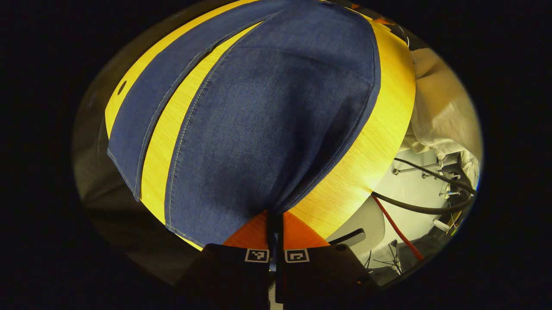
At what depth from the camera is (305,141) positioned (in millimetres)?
118

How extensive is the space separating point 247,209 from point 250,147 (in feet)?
0.227

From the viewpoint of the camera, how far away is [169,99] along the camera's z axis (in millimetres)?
135

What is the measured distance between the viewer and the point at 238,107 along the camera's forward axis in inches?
4.67

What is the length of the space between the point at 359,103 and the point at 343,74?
0.039 meters

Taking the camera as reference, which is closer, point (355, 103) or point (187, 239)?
point (355, 103)

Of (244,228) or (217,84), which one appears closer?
(244,228)

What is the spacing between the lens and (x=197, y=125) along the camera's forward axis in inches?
4.96

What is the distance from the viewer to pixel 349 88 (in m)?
0.108

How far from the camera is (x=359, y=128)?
0.112 metres

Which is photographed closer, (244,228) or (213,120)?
(244,228)

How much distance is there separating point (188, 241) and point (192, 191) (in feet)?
0.403

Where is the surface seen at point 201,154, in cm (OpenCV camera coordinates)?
(-7.7, -0.3, 12.6)

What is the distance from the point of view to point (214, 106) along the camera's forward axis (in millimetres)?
122

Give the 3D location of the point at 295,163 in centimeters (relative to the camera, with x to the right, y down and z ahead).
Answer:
(1.7, 0.6, 12.0)

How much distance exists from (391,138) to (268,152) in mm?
136

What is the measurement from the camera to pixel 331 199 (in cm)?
12.3

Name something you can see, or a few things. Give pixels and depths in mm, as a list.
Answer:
- yellow table (379, 142): 114 mm
- jeans (267, 129): 119 mm
